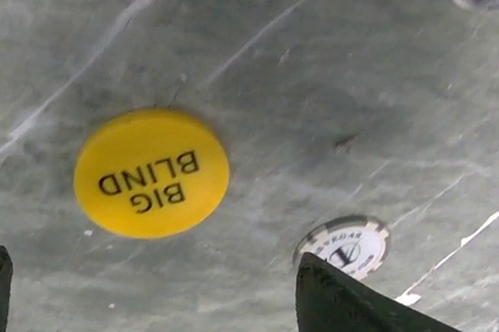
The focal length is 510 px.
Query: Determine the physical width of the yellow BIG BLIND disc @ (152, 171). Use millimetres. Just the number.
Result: 50
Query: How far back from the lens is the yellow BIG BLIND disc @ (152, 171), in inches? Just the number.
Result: 6.4
